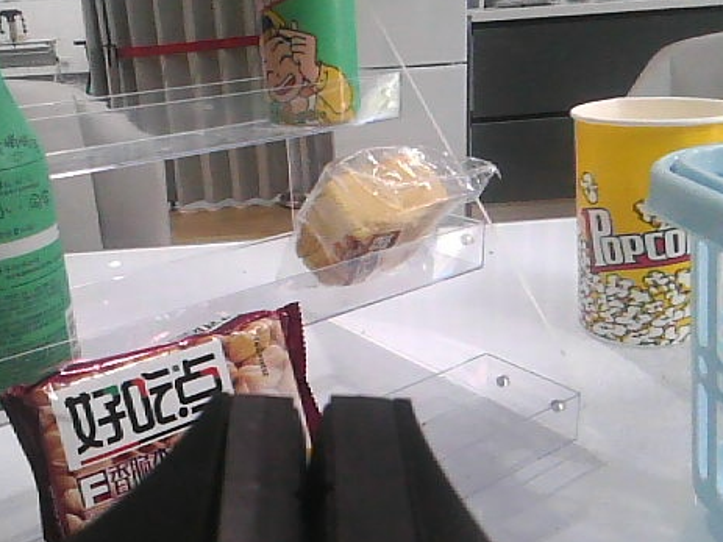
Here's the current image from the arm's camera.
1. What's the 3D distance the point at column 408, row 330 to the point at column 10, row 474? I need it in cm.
about 33.5 centimeters
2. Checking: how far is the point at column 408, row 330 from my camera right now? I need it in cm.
about 66.7 centimeters
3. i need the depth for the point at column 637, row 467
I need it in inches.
about 18.2 inches
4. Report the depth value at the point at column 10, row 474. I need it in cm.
about 47.6 centimeters
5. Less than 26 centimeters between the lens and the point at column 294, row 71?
no
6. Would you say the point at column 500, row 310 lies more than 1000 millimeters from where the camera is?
no
